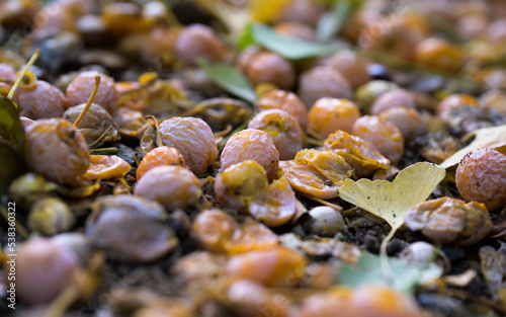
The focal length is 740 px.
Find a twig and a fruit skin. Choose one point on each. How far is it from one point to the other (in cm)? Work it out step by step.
Twig: pixel (22, 74), depth ≈ 27.8 cm
Fruit skin: pixel (130, 229), depth ≈ 23.3 cm
Offset in the image plane ≈ 7.2 cm
Depth offset = 27.8 − 23.3 = 4.5 cm
Straight-line distance = √(offset in the image plane² + depth offset²) = √(7.2² + 4.5²) = 8.5 cm
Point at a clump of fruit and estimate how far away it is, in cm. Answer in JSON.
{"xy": [449, 221], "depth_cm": 26.2}
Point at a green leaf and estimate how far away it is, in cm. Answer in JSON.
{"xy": [377, 278], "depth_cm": 23.5}
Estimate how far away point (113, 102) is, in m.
0.313
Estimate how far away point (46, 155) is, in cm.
25.1
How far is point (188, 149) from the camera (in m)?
0.282
